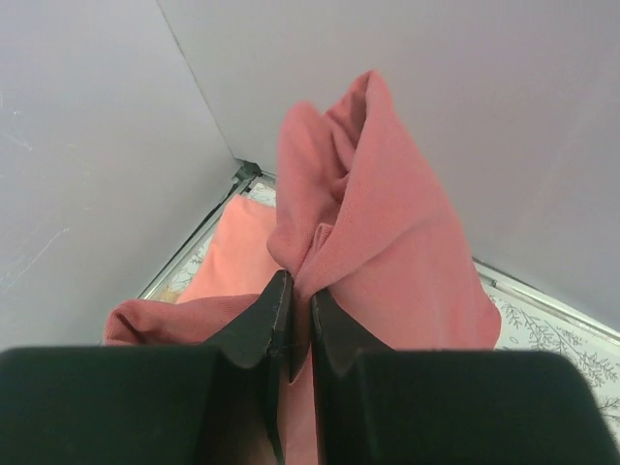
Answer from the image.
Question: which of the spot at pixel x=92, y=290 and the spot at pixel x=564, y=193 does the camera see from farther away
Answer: The spot at pixel x=92, y=290

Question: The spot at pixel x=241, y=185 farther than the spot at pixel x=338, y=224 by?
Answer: 0.456 metres

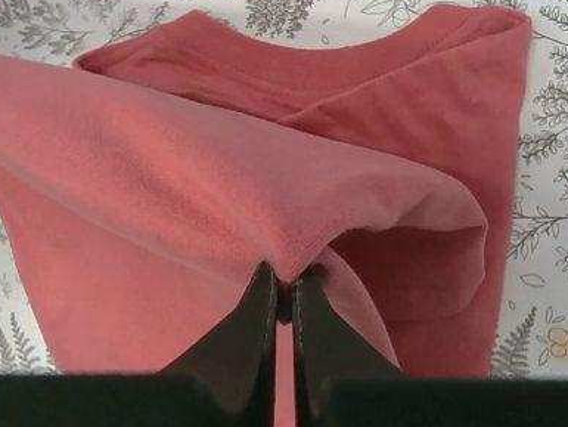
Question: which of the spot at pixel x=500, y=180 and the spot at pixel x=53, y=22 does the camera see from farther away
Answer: The spot at pixel x=53, y=22

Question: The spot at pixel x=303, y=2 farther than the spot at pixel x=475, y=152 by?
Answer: 0.048 metres

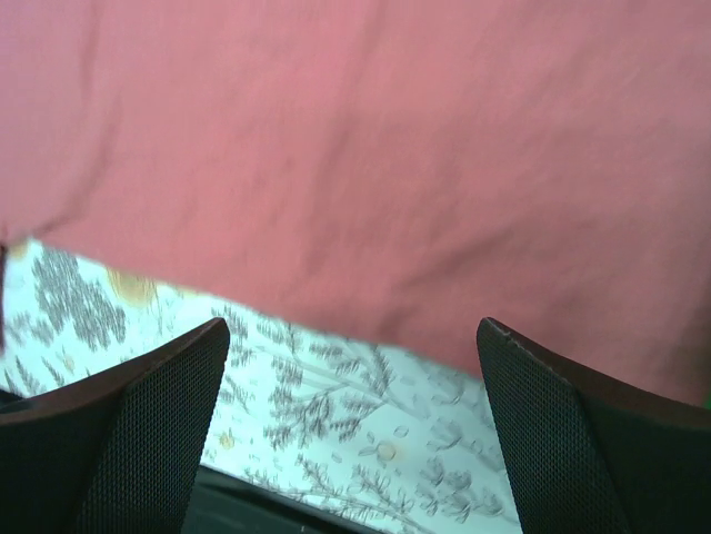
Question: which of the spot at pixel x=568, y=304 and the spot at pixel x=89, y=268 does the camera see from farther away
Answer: The spot at pixel x=89, y=268

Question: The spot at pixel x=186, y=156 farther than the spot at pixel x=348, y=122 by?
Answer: 0.034 metres

